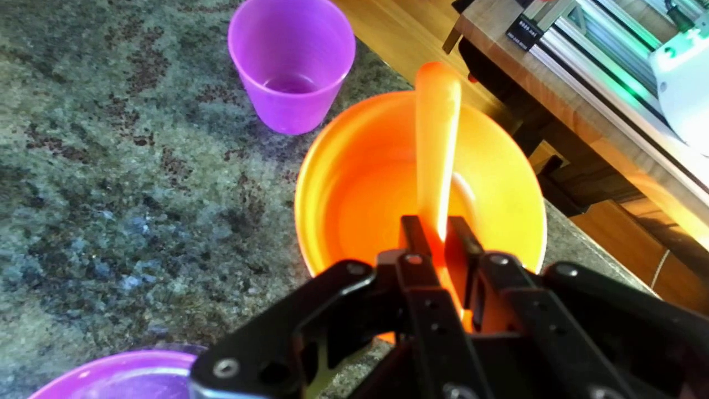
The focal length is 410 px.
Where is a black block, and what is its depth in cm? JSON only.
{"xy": [523, 32], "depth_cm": 50.2}
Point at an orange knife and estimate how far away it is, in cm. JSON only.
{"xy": [437, 133], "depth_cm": 16.5}
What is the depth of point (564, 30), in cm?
49.9
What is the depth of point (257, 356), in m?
0.087
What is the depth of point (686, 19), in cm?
49.0
